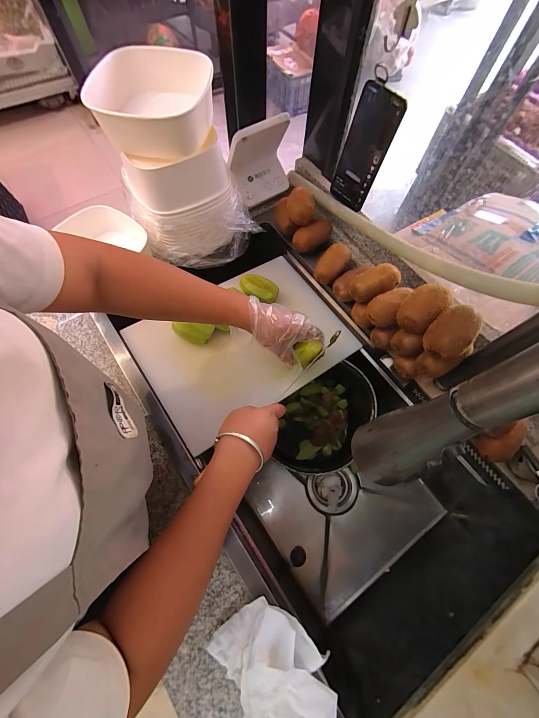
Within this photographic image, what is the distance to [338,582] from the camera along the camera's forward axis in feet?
1.77

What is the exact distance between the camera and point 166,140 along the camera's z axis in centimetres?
40.2

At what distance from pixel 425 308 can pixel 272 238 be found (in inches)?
19.18

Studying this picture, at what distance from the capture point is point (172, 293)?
360 millimetres

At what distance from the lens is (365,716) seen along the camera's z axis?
0.32 meters

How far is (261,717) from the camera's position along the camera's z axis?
277mm

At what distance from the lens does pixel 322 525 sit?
0.57 m

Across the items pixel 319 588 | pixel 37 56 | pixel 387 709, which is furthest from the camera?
pixel 37 56

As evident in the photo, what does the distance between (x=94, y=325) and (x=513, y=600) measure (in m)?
0.73

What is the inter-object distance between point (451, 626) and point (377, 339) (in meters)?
0.41

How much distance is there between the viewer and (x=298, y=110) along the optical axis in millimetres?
2048

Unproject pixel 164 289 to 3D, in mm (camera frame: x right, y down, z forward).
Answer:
(-131, -85, 355)

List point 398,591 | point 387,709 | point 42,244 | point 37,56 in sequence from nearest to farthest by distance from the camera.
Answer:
1. point 42,244
2. point 387,709
3. point 398,591
4. point 37,56

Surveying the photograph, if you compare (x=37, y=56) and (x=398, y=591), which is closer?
(x=398, y=591)

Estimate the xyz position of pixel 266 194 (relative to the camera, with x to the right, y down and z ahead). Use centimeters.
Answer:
(-0.7, -33.4, 59.2)

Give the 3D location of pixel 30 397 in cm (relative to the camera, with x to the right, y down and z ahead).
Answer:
(-16.7, 2.8, 19.7)

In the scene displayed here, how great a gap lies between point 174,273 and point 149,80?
367 millimetres

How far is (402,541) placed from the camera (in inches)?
22.02

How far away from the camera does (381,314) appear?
1.394 feet

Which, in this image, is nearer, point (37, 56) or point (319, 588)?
point (319, 588)

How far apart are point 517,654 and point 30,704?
48.1 centimetres

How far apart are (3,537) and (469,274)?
0.49m

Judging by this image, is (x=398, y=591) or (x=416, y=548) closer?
(x=398, y=591)
